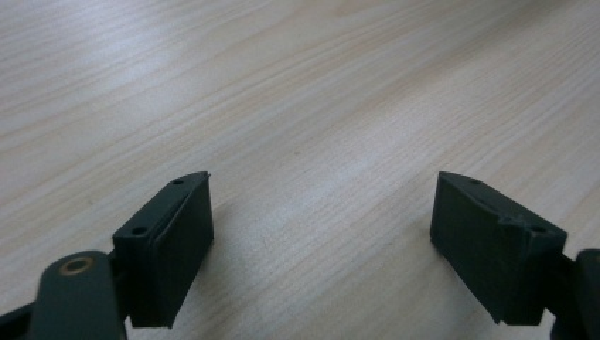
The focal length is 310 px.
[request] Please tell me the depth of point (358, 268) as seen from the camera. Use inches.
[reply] Its depth is about 3.9 in.
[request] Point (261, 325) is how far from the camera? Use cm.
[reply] It's roughly 9.2 cm from the lens.
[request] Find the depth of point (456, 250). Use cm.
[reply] Around 8.1 cm.
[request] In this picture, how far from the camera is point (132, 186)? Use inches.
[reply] Maybe 4.5 in.
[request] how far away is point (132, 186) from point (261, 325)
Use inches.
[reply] approx 2.7 in
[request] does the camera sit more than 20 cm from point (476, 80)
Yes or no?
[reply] no
